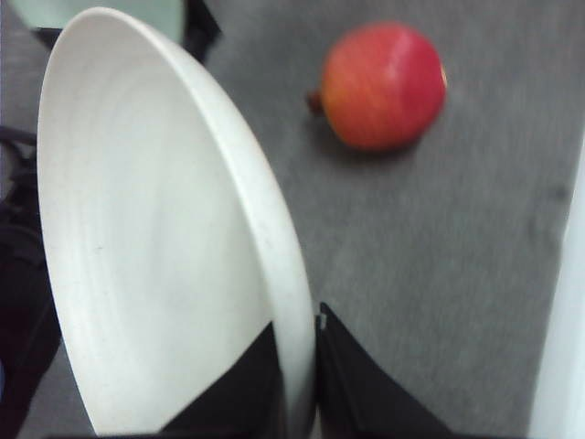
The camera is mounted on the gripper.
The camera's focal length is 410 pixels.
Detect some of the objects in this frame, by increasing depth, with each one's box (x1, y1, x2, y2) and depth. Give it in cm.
white object: [38, 7, 314, 438], 17.7 cm
red pomegranate: [309, 22, 446, 151], 24.4 cm
black object: [32, 0, 219, 62], 37.7 cm

